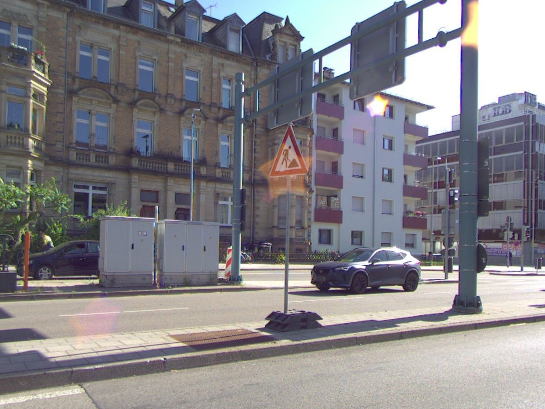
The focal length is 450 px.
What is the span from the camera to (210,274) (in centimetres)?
1568

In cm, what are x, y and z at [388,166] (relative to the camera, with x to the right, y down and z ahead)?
(1021, -320, 4249)

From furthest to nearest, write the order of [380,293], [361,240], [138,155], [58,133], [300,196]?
[361,240], [300,196], [138,155], [58,133], [380,293]

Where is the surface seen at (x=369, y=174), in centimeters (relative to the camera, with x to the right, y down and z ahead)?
(820, -244, 4050)

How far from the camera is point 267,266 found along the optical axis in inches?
1034

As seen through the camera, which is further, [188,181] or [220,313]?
[188,181]

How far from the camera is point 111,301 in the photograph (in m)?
11.1

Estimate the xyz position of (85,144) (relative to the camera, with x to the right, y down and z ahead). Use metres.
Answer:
(-11.28, -3.50, 26.12)

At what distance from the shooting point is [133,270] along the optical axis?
13981 mm

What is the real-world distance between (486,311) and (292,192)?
77.3 feet

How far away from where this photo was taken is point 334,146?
38.0 metres

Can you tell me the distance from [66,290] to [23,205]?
11.9m

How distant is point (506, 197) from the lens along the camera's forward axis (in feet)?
191

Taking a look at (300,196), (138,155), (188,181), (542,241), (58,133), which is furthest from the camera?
(542,241)

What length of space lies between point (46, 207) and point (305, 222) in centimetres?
1909

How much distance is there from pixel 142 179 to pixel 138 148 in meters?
5.45

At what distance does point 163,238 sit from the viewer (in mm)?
14674

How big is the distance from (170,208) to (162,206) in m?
0.60

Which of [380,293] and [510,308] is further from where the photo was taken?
[380,293]

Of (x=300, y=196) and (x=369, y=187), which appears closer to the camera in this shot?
(x=300, y=196)

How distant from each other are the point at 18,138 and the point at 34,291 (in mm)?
13191

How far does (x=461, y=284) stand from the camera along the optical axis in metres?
9.47

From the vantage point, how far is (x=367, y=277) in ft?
51.3
